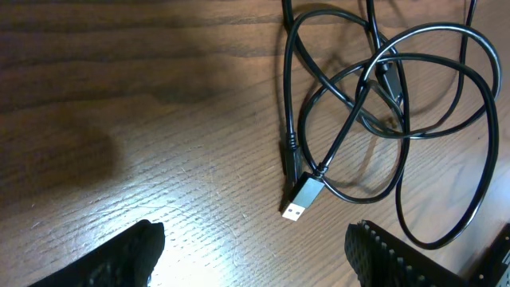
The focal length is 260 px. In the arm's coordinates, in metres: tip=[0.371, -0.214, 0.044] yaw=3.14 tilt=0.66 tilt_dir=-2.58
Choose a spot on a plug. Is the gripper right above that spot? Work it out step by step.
Plug: pixel (307, 188)
Going straight down, the gripper lands at: (201, 195)
Error right in the picture ≈ 0.066 m
Error up in the picture ≈ -0.003 m
Picture right, in the arm's axes = (cos(yaw), sin(yaw)) = (cos(3.14), sin(3.14)) = (-1.000, 0.002)
Picture up, in the arm's axes = (-sin(yaw), cos(yaw)) = (-0.002, -1.000)
Move = error right × picture right + error up × picture up = 0.066 × (-1.000, 0.002) + (-0.003) × (-0.002, -1.000) = (-0.066, 0.003) m
New position = tip + move = (0.371, -0.214) + (-0.066, 0.003) = (0.305, -0.211) m
Distance to move = √((-0.066)² + 0.003²) = 0.066 m
Lined up (within 0.02 m)? 0.066 ≥ 0.02, so no
